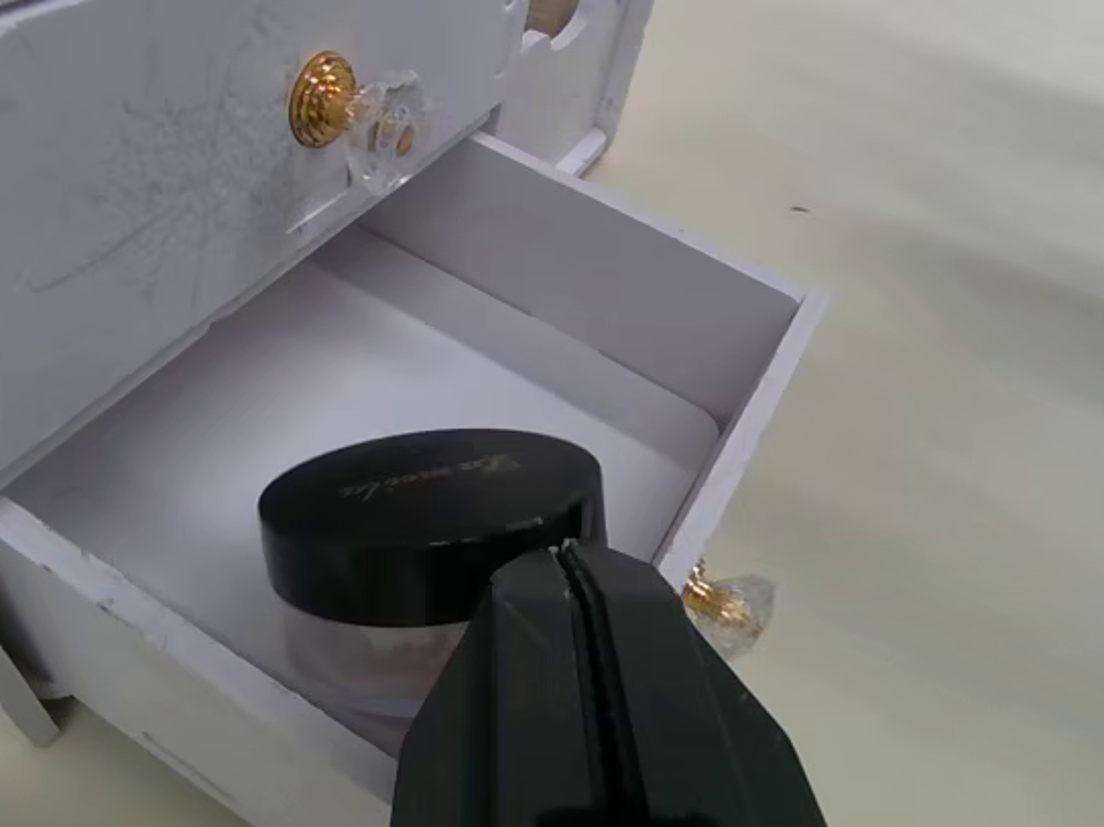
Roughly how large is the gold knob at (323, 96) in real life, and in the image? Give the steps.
Physical span ≈ 1.4 cm
Opposite edges: (314, 148), (332, 54)
Apparent span = sqrt((332 - 314)^2 + (148 - 54)^2) = 96 px
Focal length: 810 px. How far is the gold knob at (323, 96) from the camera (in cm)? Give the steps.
Distance = focal length * physical span / apparent span = 810 * 1.4 / 96 = 11.8 cm
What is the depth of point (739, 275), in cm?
16.9
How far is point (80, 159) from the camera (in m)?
0.089
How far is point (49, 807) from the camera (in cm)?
13.6
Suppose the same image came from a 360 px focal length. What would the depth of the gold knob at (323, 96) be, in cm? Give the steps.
Distance = focal length * physical span / apparent span = 360 * 1.4 / 96 = 5.2 cm
